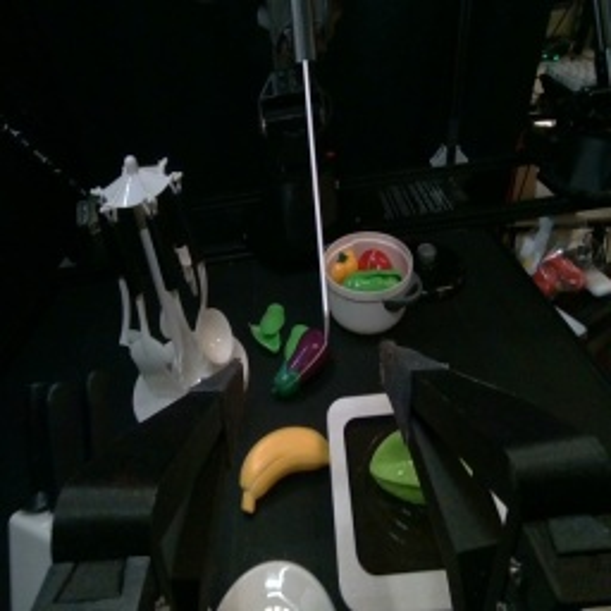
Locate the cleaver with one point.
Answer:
[313, 144]

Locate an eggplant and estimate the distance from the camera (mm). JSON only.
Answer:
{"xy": [306, 359], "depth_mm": 409}

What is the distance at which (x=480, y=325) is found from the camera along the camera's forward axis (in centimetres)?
46.4

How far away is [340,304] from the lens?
45.3 cm

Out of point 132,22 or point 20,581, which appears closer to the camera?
point 20,581

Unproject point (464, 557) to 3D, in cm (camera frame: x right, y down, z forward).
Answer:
(4.3, 5.1, 10.0)

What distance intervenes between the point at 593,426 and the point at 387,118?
505mm

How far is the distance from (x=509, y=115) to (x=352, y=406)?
58.4cm

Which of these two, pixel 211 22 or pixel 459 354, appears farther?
pixel 211 22

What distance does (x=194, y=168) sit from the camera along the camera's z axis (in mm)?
719

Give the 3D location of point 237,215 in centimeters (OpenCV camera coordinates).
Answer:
(-12.5, -12.6, 67.9)

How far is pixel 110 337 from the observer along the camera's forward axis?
0.51 meters

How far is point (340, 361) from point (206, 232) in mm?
371

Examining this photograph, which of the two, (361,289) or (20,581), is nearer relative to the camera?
(20,581)

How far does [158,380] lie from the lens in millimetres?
385

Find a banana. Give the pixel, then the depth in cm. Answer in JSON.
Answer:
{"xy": [282, 454], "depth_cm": 33.6}

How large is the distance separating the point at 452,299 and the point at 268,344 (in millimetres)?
248

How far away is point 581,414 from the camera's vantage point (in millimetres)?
369

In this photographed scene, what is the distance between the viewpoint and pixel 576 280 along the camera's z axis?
65.9 cm

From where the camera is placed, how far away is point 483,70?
25.98 inches
